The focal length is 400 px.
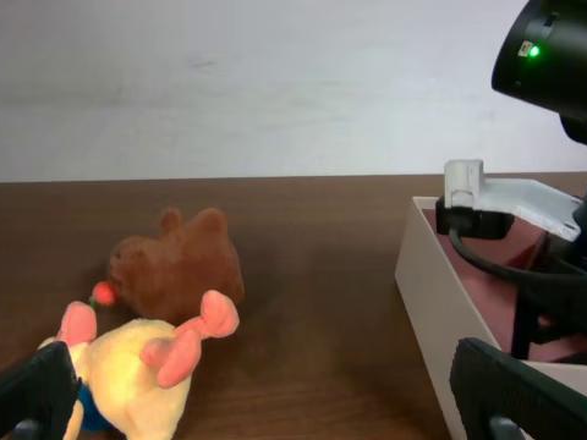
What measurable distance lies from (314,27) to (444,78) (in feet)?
0.69

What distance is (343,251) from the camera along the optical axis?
1.498 feet

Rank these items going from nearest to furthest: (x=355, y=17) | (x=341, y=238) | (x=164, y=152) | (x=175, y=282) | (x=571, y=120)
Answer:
(x=571, y=120) < (x=175, y=282) < (x=341, y=238) < (x=355, y=17) < (x=164, y=152)

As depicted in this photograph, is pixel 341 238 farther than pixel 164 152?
No

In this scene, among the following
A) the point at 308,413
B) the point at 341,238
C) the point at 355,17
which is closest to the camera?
the point at 308,413

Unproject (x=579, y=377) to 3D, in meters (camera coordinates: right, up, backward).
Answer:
(0.134, -0.074, -0.194)

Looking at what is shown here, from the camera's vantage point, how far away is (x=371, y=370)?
1.022 ft

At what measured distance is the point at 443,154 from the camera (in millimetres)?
661

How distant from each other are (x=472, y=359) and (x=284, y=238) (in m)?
0.39

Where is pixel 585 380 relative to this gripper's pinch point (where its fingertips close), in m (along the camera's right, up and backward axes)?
(0.145, -0.042, -0.100)

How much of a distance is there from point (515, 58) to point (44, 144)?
0.58m

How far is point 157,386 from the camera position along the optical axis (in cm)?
22.6

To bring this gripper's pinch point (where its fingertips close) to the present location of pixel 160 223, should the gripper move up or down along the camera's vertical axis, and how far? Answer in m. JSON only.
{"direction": "up", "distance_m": 0.031}

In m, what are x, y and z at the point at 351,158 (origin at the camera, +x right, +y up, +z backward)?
(0.091, 0.098, -0.638)

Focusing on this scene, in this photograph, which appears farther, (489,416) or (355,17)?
(355,17)

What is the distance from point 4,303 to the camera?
0.35 m

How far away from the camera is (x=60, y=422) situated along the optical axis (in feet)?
0.28

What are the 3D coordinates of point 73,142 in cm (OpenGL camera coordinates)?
(-31.9, 11.3, -55.6)

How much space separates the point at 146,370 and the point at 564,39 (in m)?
0.28

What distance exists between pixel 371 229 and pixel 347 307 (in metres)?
0.16

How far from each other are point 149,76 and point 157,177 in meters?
0.15

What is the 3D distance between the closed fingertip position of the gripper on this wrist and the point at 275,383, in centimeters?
21.9

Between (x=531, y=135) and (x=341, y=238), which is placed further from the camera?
(x=531, y=135)

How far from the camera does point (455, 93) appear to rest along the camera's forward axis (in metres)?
0.61

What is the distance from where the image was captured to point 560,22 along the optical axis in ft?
0.64

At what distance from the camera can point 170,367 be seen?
20.9cm

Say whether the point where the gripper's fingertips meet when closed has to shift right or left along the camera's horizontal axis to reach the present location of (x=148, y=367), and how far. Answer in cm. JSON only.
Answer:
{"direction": "left", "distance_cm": 7.8}
